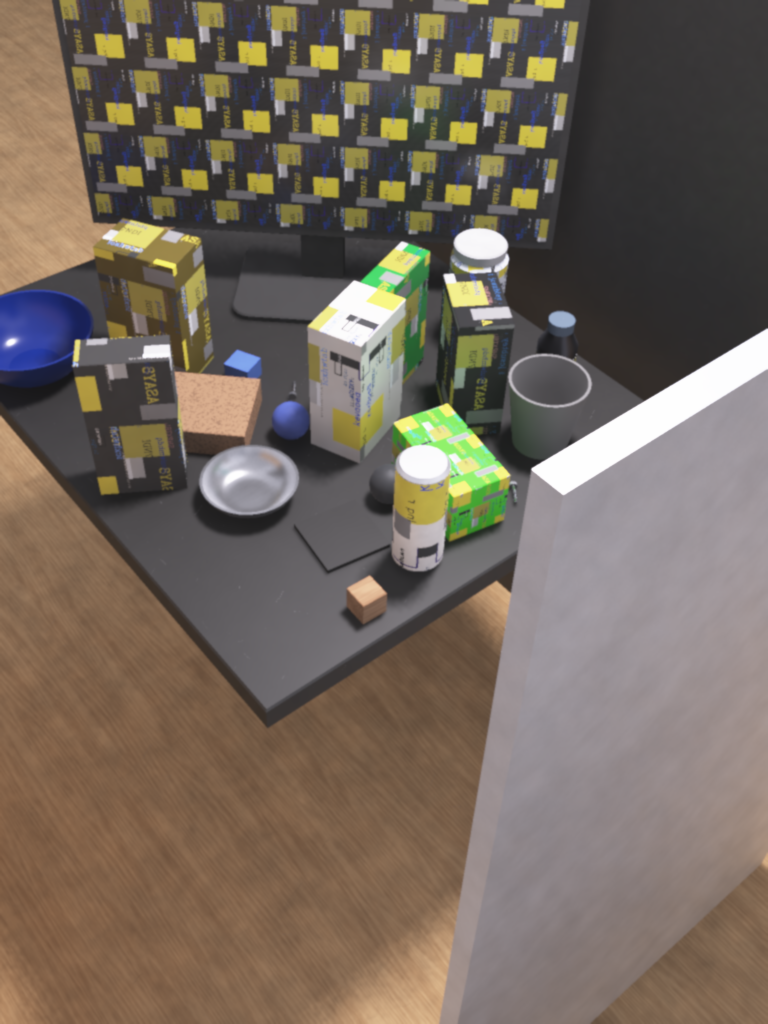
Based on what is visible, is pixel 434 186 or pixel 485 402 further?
pixel 434 186

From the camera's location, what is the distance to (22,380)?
128.3 centimetres

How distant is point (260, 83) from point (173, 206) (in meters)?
0.205

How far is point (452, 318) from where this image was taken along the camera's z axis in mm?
1213

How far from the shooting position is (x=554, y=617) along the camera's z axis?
0.572 m

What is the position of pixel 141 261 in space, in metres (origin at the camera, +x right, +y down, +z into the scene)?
(-0.265, -0.274, 1.228)

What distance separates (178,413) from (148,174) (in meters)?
0.385

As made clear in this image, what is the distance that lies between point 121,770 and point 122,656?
0.212 meters

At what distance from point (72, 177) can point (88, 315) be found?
66.05 inches

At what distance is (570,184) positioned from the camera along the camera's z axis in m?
1.383

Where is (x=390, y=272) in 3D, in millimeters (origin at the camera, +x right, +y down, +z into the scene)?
(7, -264, 1239)

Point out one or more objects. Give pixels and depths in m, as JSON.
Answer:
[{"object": "box", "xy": [132, 413], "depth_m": 1.139}]

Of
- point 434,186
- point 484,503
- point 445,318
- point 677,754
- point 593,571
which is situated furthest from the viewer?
point 434,186

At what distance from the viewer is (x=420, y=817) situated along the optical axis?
1642 millimetres

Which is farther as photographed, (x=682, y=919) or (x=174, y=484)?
(x=682, y=919)

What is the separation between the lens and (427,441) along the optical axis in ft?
3.894

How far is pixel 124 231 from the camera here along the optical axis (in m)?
1.263

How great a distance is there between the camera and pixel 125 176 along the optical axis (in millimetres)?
1386
